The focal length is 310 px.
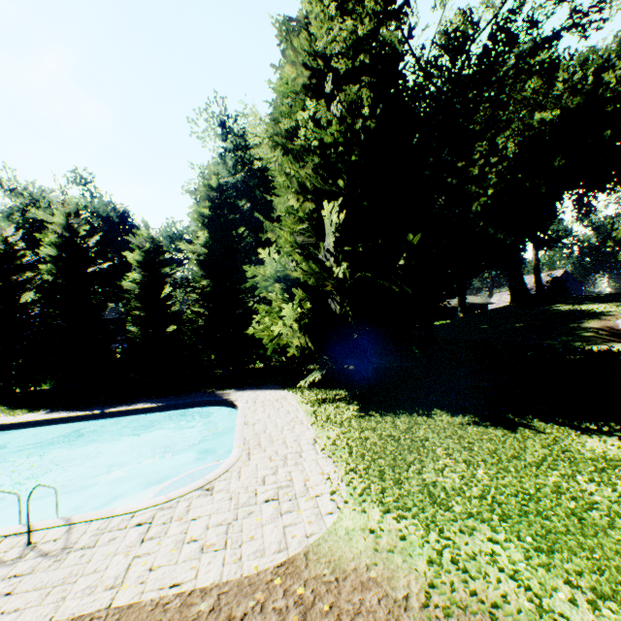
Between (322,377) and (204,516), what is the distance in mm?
13902

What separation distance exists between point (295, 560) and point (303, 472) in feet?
9.28

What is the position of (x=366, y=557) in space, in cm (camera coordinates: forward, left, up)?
(483, -87, -384)

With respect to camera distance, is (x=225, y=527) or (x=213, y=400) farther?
(x=213, y=400)

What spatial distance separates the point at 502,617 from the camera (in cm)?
374

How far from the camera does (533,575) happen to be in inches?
169

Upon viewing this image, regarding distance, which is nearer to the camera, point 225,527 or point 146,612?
point 146,612

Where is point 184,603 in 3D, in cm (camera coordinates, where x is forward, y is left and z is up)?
(427, 173, -402)

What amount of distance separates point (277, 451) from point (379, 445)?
9.75ft

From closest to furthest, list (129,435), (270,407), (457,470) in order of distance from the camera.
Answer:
(457,470) < (270,407) < (129,435)

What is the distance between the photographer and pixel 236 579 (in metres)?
4.59

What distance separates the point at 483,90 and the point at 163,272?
2319 centimetres

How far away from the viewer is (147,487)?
465 inches

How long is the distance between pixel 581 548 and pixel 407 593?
2.80m

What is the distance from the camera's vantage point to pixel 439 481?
6777 mm

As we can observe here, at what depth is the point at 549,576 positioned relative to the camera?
4.20 m

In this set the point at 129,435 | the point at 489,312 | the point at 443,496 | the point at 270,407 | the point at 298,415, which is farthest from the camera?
the point at 489,312

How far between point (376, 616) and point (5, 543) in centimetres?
684

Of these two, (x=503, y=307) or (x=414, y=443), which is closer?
(x=414, y=443)

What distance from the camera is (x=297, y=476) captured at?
295 inches

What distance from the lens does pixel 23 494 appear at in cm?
1260

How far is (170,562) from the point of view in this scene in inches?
198

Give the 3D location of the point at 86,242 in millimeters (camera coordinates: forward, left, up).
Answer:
(23000, 16567, 5067)
